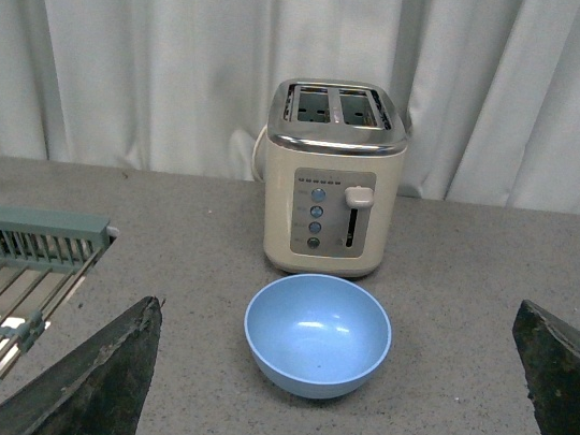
depth check: the spot at pixel 348,248 beyond the spot at pixel 96,37? No.
hey which is further back, the spot at pixel 230,242 or the spot at pixel 351,221 spot at pixel 230,242
what depth is the spot at pixel 13,316 at
Measure in meters. Leave out the unit. 0.517
How far into the scene is the spot at pixel 535,9, counting from the camera? Measure in meters. Leave out the unit. 0.549
How far away from the viewer does the spot at pixel 5,332 sit? Measure in meters. Leave out the unit. 0.484
Next, the distance between the spot at pixel 13,316 and the spot at pixel 348,248. Measure in meters. Leave out the unit. 0.415
The spot at pixel 230,242 to the spot at pixel 351,221, how far? Measure in meters. Leave out the unit. 0.190
